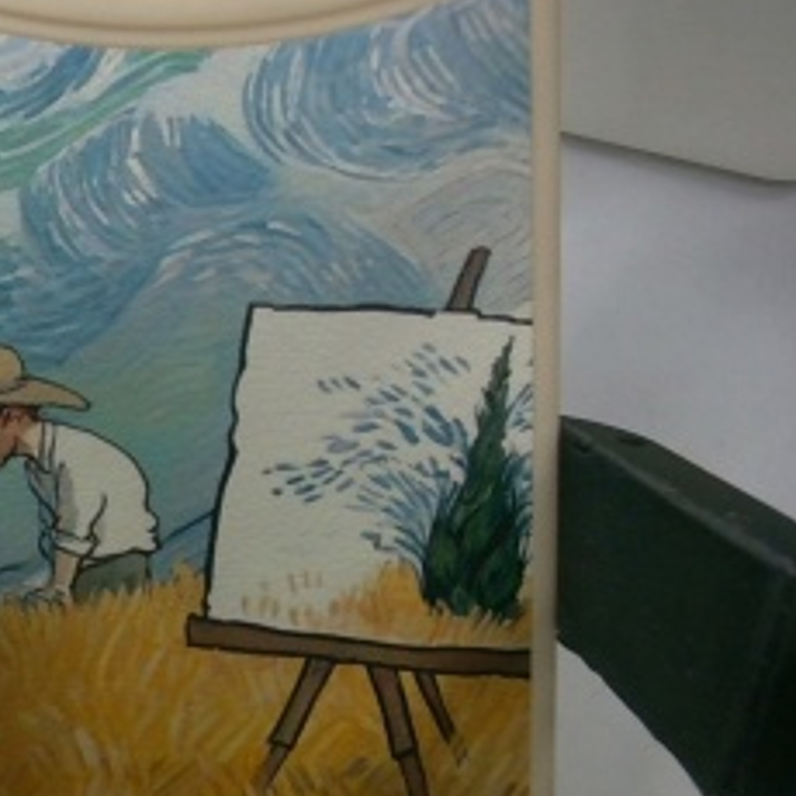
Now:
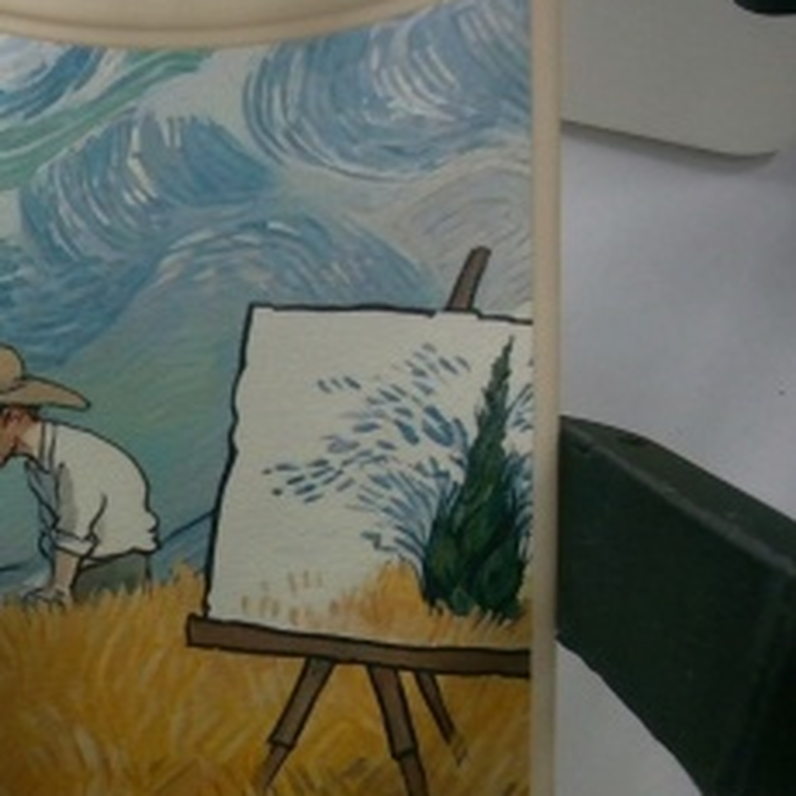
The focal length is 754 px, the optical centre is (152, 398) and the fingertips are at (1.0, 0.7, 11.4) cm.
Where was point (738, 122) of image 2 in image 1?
[777, 146]
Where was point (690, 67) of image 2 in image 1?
[728, 89]
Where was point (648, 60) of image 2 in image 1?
[685, 81]
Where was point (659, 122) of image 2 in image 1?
[695, 144]
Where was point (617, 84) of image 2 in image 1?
[652, 105]
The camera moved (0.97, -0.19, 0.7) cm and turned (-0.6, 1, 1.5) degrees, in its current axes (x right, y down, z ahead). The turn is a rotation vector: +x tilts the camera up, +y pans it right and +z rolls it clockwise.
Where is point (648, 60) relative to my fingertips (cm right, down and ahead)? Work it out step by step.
Match in image 1: (685, 81)
Lens distortion: small, but the parallax is too slight for a reliable depth
Estimated depth ≈ 22.1 cm
Right of the camera ≈ 14.7 cm
Down from the camera ≈ -10.0 cm
From the fingertips = (right, down, depth) − fingertips = (14.7, -10.0, 22.1) − (1.0, 0.7, 11.4) = (13.7, -10.7, 10.7) cm
Would the fingertips close on that exact spot? no
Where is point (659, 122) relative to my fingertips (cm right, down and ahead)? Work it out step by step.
Match in image 1: (695, 144)
Lens distortion: small, but the parallax is too slight for a reliable depth
Estimated depth ≈ 23.3 cm
Right of the camera ≈ 15.9 cm
Down from the camera ≈ -8.6 cm
From the fingertips = (right, down, depth) − fingertips = (15.9, -8.6, 23.3) − (1.0, 0.7, 11.4) = (14.9, -9.3, 11.9) cm
Would the fingertips close on that exact spot? no
